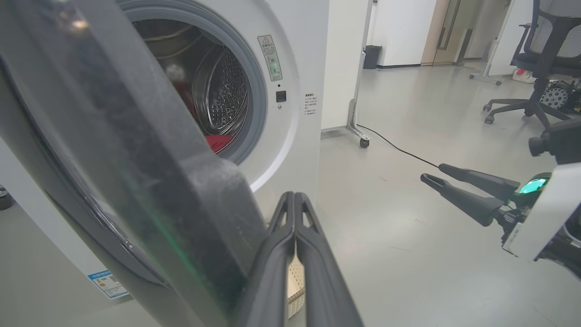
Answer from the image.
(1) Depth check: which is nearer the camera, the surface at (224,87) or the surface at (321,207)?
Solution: surface at (224,87)
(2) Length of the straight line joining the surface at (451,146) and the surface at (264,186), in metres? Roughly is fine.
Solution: 1.22
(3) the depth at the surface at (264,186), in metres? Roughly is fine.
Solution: 0.52
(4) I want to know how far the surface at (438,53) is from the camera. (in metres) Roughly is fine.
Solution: 3.50
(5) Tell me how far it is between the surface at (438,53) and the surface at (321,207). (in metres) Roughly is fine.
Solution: 3.95
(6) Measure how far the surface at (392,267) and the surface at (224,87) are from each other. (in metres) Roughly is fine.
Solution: 0.71
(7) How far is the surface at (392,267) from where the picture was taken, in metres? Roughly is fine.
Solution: 0.61
